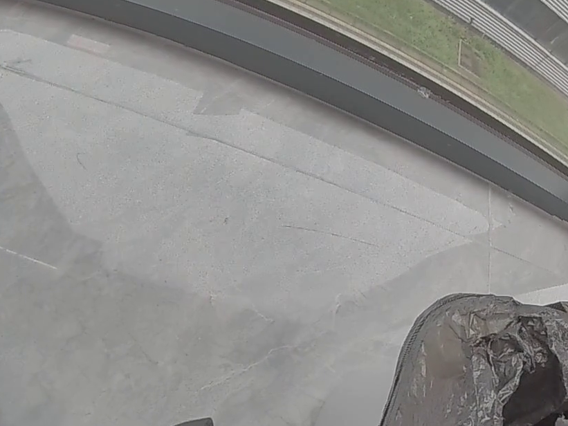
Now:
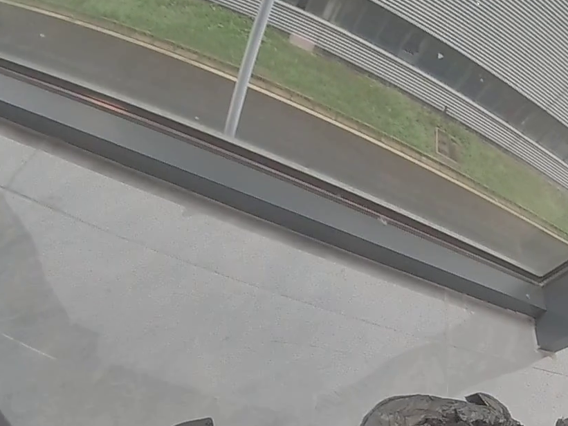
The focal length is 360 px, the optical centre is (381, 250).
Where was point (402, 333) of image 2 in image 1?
[441, 228]
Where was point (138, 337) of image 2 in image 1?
[114, 219]
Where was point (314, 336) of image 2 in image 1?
[337, 223]
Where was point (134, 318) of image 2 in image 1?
[110, 195]
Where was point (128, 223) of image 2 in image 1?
[108, 84]
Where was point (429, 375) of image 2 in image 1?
[470, 281]
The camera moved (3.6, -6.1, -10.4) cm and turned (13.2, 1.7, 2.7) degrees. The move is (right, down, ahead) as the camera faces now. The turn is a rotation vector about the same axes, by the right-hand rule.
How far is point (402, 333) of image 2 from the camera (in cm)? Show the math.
In image 1: (441, 228)
Lens distortion: small
With the camera's turn undone = (441, 228) rotated by (-13.2, -1.7, -2.7) degrees = (432, 309)
Parallax in x = 432 - 402 = 30 px
Pixels from centre = 432 - 381 = 51 px
Depth = (focal length * move right - pixels from centre * move ahead) / parallax = (360 * 3.6 - 51 * (-10.4)) / 30 = (1296 - (-530.4)) / 30 = 1826.4 / 30 = 60.9 cm
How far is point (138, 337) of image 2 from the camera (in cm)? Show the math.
In image 1: (114, 219)
Lens distortion: too large to triangulate
Depth by eye ≈ 40.8 cm
